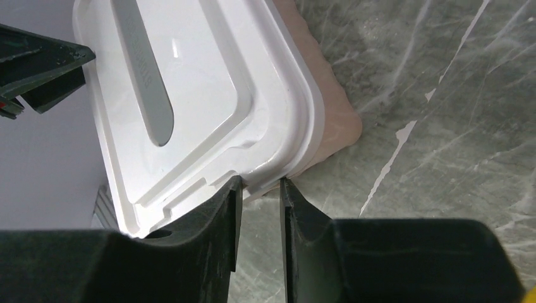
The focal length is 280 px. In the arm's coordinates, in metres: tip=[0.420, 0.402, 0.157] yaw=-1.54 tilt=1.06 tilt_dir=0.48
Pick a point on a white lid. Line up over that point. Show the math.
White lid: pixel (209, 105)
Spot straight below the gripper: (262, 184)
Gap right in the image ~ -0.031 m
Gap up in the image ~ 0.045 m
Image right, in the arm's axes = (cos(yaw), sin(yaw)) = (cos(-1.54), sin(-1.54)) = (0.031, -1.000)
Image up, in the arm's axes = (-sin(yaw), cos(yaw)) = (1.000, 0.031)
Move = gap right * image right + gap up * image up = -0.031 * (0.031, -1.000) + 0.045 * (1.000, 0.031) = (0.044, 0.032) m
Goal = tip + move = (0.420, 0.402) + (0.044, 0.032) = (0.464, 0.434) m
Distance to move = sqrt(0.044**2 + 0.032**2) = 0.054 m
Lined up already (within 0.02 m)? 0.054 >= 0.02, so no
